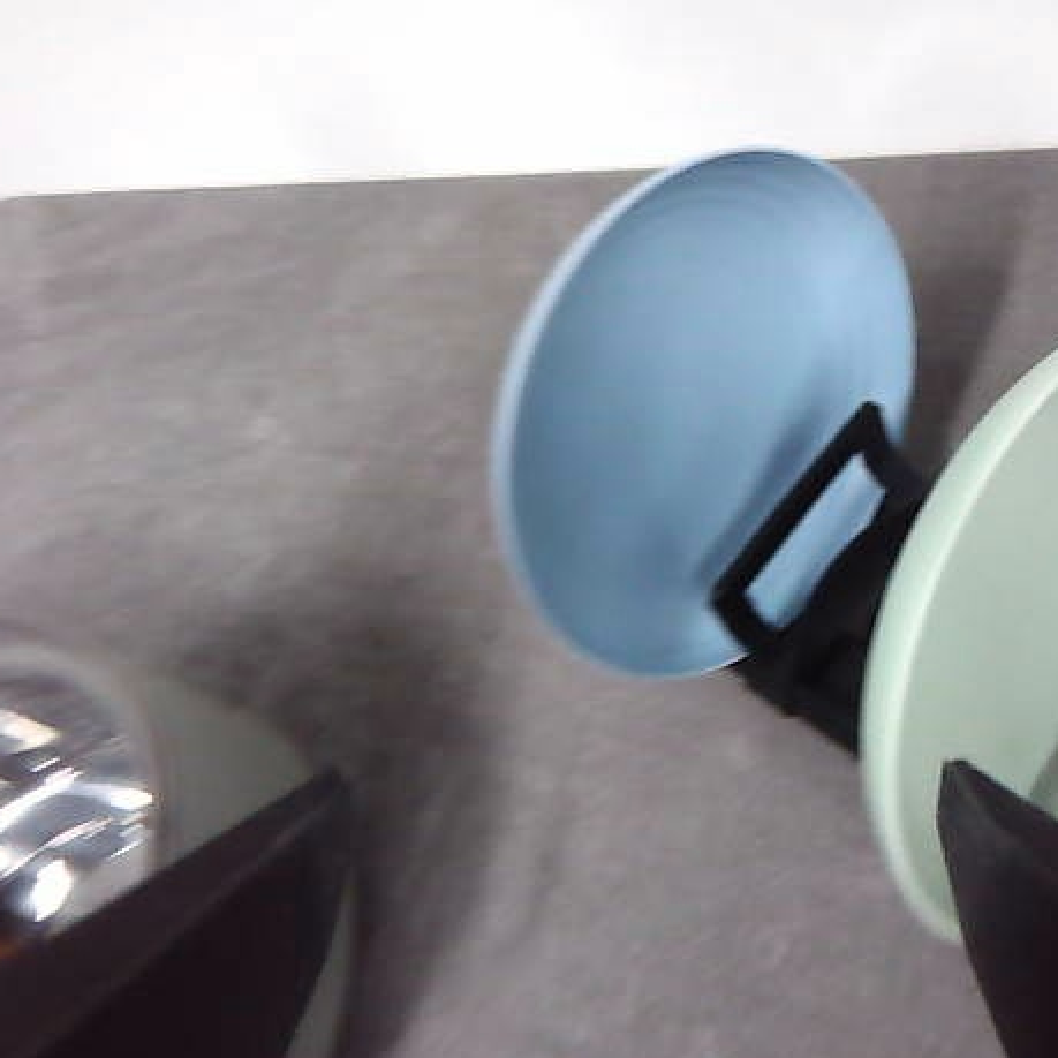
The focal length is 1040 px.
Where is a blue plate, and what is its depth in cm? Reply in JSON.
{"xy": [711, 328], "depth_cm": 40.3}
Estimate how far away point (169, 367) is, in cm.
69.9
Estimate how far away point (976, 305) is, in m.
0.518
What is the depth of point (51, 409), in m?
0.717
